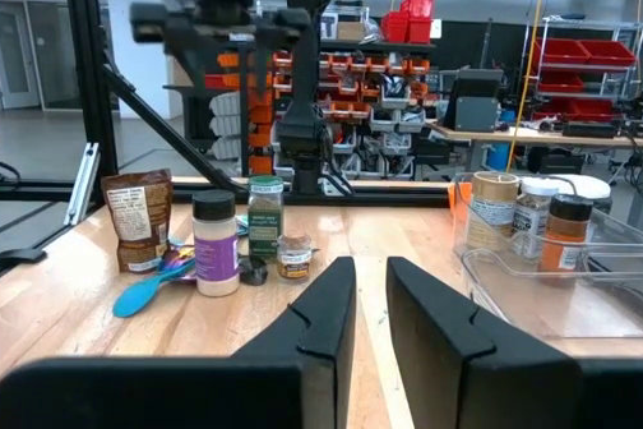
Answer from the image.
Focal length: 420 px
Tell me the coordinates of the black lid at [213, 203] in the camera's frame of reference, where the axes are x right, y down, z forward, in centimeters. (-11.7, 0.1, 41.9)
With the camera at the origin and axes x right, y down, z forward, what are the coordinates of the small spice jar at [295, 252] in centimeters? (-3.8, 5.6, 47.1)
